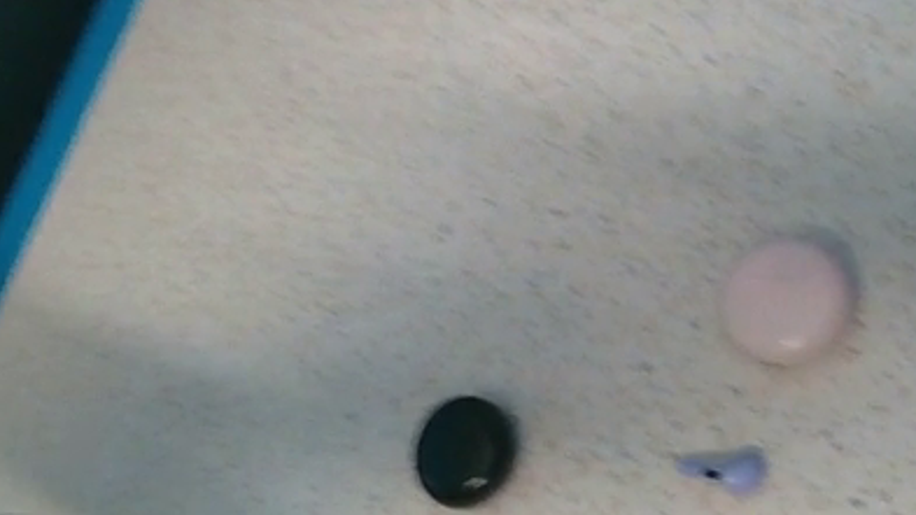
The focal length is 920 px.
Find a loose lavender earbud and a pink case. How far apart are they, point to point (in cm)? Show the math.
Loose lavender earbud: at (728, 469), depth ≈ 33.4 cm
Pink case: at (788, 299), depth ≈ 33.1 cm
Gap in the image plane ≈ 6.6 cm
Depth gap = 33.4 - 33.1 = 0.3 cm
Straight-line distance = sqrt(gap in the image plane^2 + depth gap^2) = sqrt(6.6^2 + 0.3^2) = 6.6 cm
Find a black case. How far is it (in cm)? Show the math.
Pixel: (467, 450)
Edges: (466, 397), (466, 506)
Size in the image = 506 - 397 = 109 px
Real size ≈ 4.7 cm
Depth = focal length * real size / size in the image = 920 * 4.7 / 109 = 39.7 cm
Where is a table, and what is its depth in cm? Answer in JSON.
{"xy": [705, 8], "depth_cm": 41.8}
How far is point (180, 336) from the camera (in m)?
0.55
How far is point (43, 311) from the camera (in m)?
0.65
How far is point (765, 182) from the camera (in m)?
0.37
